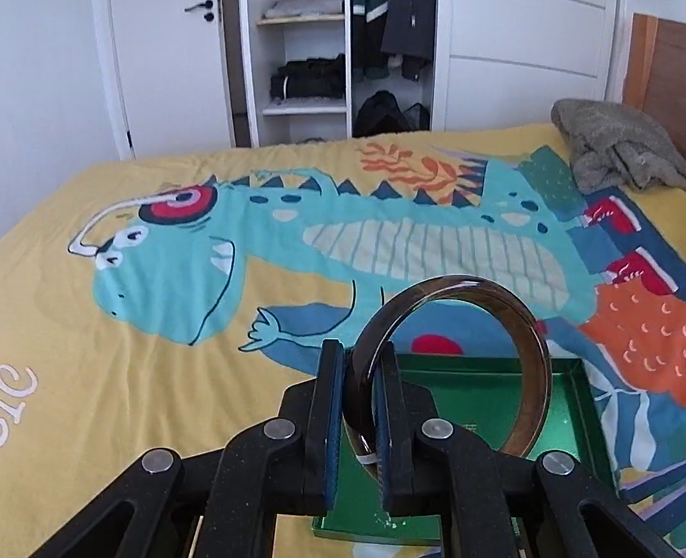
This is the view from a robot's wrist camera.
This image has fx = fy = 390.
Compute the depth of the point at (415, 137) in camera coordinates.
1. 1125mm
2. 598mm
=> 1
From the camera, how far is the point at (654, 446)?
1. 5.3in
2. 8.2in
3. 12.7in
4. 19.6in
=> 3
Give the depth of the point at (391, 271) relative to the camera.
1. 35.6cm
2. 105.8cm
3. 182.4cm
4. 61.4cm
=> 4
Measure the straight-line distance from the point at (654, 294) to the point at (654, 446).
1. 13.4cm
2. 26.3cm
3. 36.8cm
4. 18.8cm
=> 2
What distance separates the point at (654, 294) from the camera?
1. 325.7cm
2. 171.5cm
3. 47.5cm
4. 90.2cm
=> 3
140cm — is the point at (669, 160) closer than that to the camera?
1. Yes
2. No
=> 1
